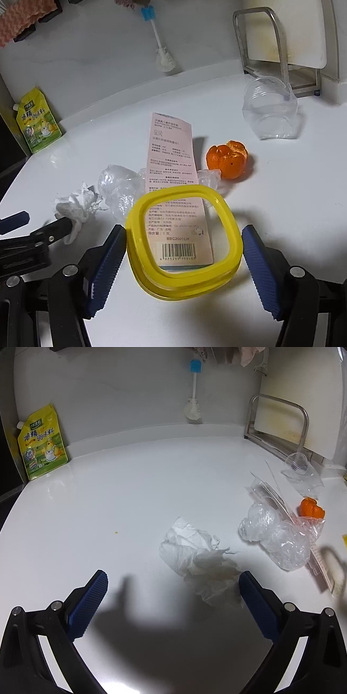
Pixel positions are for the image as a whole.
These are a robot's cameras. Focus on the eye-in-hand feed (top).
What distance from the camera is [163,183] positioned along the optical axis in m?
0.206

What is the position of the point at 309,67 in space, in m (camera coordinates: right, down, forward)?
(0.192, -0.155, 0.225)

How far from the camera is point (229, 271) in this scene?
0.106 m

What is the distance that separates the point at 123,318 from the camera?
0.137m

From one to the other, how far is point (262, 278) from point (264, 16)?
0.398 meters

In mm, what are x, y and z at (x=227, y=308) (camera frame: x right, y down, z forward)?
(38, 95, 123)

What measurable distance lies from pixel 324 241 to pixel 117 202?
0.191 m

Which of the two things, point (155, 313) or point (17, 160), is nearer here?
point (155, 313)

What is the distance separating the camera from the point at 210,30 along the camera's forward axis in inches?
16.67

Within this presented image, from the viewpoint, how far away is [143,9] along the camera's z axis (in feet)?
1.220

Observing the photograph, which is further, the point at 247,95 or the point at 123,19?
the point at 123,19

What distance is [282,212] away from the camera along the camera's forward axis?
0.549ft

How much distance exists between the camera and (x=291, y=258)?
0.133 meters

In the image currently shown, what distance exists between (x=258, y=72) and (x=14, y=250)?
50.7cm

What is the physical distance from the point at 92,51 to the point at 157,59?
171 millimetres

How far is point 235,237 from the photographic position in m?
0.121

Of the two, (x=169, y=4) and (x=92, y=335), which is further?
(x=169, y=4)
